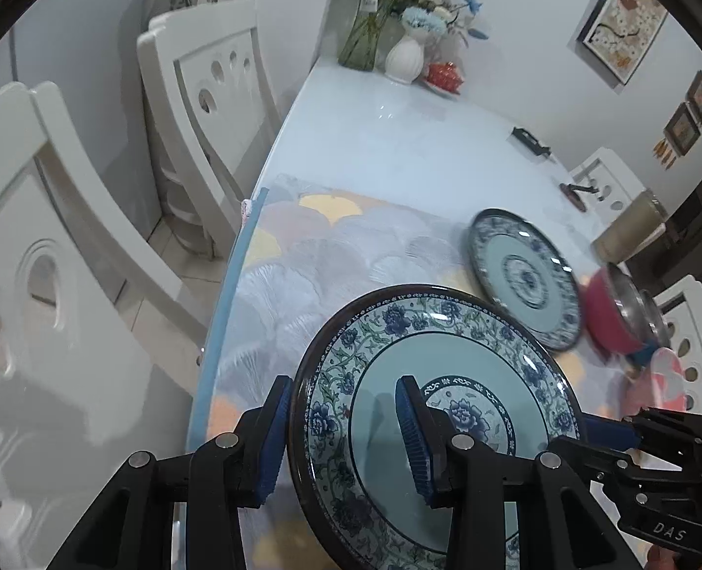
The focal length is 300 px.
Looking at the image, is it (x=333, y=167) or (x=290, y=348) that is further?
(x=333, y=167)

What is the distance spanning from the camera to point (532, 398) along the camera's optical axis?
0.151 metres

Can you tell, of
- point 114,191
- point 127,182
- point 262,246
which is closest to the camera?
point 262,246

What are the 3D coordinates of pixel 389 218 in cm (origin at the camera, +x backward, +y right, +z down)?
(-27.6, 3.6, -6.2)

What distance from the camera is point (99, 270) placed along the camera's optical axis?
2.394 ft

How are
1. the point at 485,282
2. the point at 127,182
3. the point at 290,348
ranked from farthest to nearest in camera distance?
1. the point at 127,182
2. the point at 485,282
3. the point at 290,348

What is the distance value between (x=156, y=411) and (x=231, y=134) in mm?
387

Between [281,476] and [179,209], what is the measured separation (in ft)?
3.340

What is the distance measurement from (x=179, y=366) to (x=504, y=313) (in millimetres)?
961

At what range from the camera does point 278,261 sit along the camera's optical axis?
21.3 cm

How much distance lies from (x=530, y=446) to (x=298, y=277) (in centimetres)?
18.9

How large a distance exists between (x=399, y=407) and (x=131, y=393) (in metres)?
0.242

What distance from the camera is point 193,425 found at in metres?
0.139

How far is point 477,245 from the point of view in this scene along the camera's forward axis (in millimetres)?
277

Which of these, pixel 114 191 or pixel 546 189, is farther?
pixel 114 191

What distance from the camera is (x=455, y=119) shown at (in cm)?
57.4

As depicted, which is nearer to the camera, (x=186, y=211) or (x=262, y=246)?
(x=262, y=246)

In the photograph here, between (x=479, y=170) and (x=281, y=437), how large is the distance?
1.563ft

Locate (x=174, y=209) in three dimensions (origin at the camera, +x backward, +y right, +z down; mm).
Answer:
(-913, -617, -279)

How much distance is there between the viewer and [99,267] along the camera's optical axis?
2.377 ft

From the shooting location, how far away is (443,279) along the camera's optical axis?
0.252 meters

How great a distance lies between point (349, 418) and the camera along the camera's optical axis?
119 mm

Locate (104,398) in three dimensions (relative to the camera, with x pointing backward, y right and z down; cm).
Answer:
(-17.2, -20.1, 8.8)
